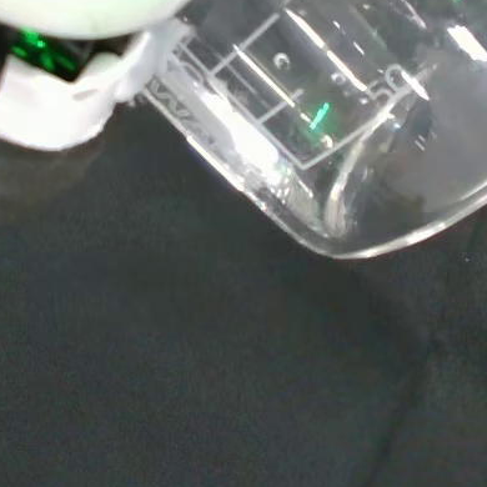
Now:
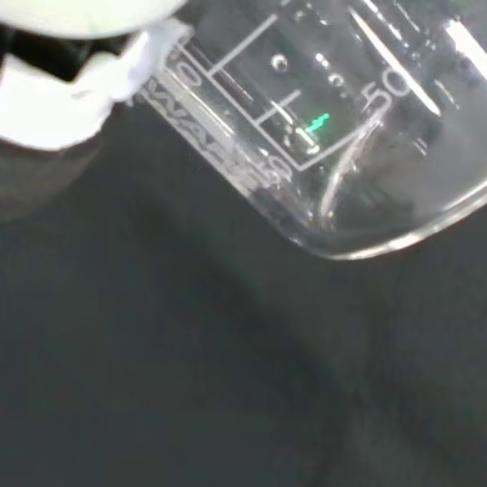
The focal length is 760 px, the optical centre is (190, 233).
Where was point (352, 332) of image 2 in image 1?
[424, 275]
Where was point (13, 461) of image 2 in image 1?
[56, 407]
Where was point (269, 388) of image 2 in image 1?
[333, 334]
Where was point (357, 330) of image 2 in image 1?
[429, 272]
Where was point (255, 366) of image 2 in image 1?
[317, 310]
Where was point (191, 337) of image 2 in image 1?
[245, 279]
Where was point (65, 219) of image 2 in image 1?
[103, 154]
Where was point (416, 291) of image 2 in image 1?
out of view
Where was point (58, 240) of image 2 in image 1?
[96, 176]
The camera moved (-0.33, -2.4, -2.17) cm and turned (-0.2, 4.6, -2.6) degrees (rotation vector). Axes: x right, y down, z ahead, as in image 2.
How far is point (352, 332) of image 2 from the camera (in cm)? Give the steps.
Same point in image 1: (424, 275)
Lens distortion: small
Corrected for the turn = (424, 275) rotated by (0.2, -4.6, 2.6) degrees = (357, 280)
Parallax in y = 280 - 332 = -52 px
Pixels from centre = 280 - 233 = 47 px
Depth = (focal length · move down - pixels from centre · move ahead) / parallax = (760 · (-2.4) - 47 · (-2.17)) / (-52) = (-1824 - (-101.99)) / (-52) = -1722.01 / (-52) = 33.1 cm
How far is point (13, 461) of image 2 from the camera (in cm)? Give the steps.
Same point in image 1: (56, 407)
Lens distortion: small
Corrected for the turn = (56, 407) rotated by (0.2, -4.6, 2.6) degrees = (-16, 400)
Parallax in y = 400 - 461 = -61 px
Pixels from centre = 400 - 233 = 167 px
Depth = (focal length · move down - pixels from centre · move ahead) / parallax = (760 · (-2.4) - 167 · (-2.17)) / (-61) = (-1824 - (-362.39)) / (-61) = -1461.61 / (-61) = 24.0 cm
